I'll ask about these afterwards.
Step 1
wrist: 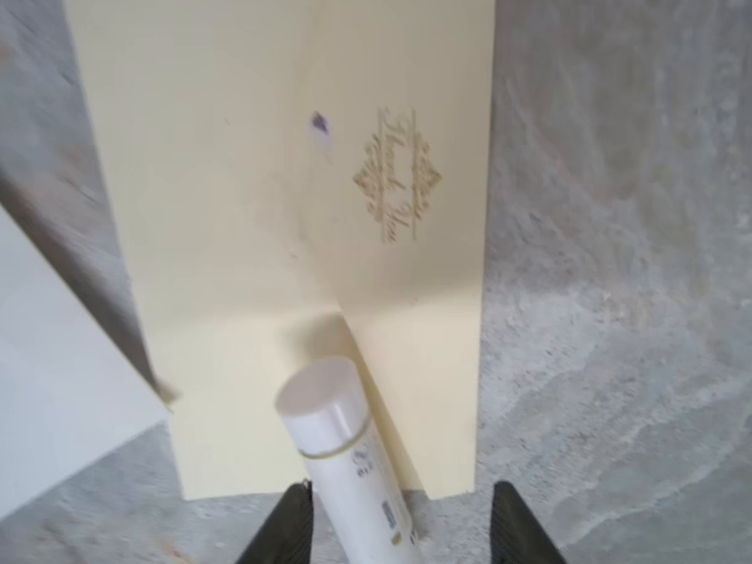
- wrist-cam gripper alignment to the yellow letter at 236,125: 42 mm to the left, 68 mm up.
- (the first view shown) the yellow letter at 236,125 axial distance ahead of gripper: 62 mm.
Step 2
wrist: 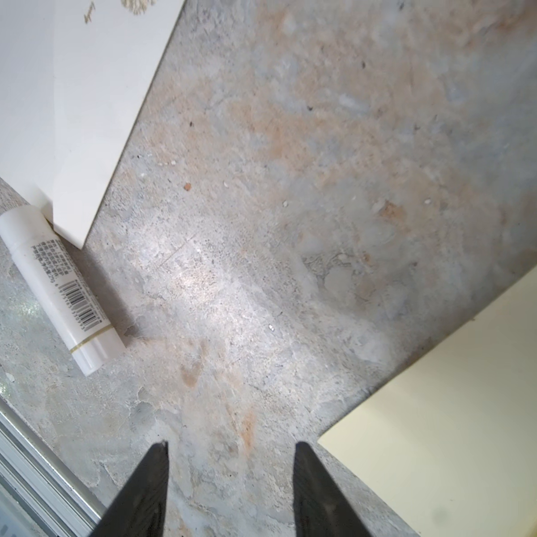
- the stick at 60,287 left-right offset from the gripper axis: 83 mm to the left.
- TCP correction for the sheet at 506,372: 110 mm to the right, 10 mm up.
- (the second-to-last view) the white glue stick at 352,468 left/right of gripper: Left.
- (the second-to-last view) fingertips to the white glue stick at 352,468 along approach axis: 24 mm.
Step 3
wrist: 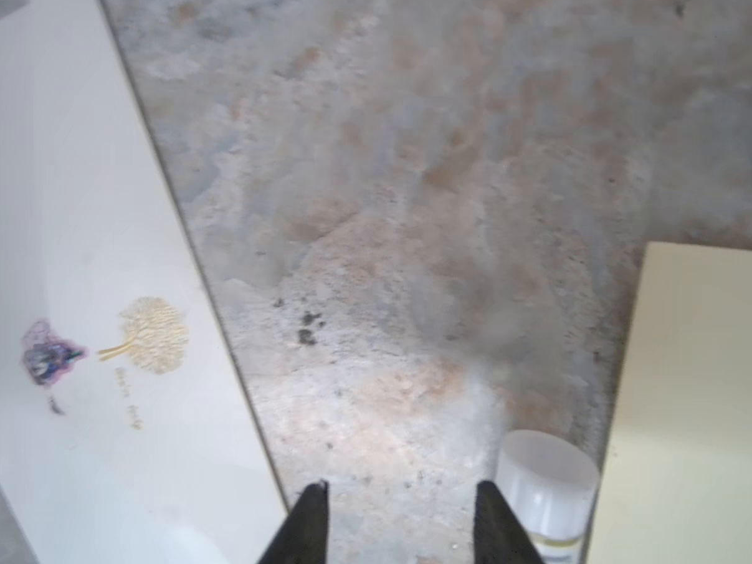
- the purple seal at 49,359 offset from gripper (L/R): 123 mm to the left.
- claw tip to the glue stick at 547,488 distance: 42 mm.
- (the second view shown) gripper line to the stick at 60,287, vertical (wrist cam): 18 mm up.
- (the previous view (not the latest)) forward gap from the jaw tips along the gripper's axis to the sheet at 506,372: 27 mm.
